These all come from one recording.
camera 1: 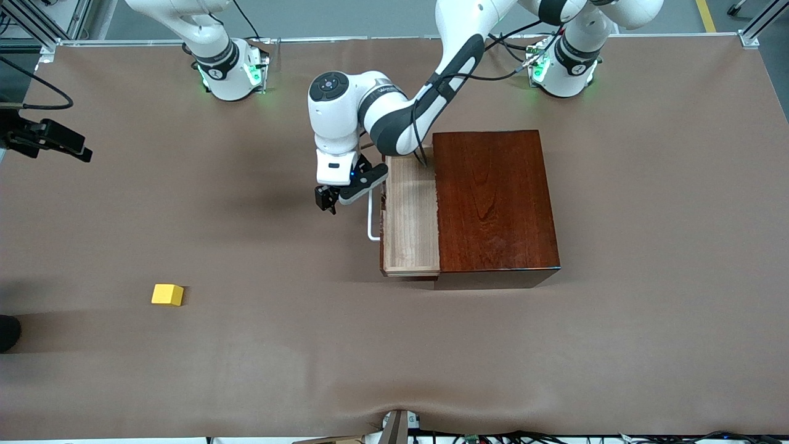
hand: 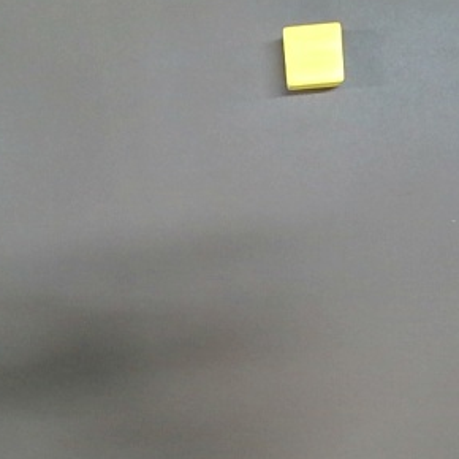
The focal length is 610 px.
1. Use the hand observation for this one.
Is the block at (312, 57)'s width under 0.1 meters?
yes
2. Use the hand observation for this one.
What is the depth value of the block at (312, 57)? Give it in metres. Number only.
0.514
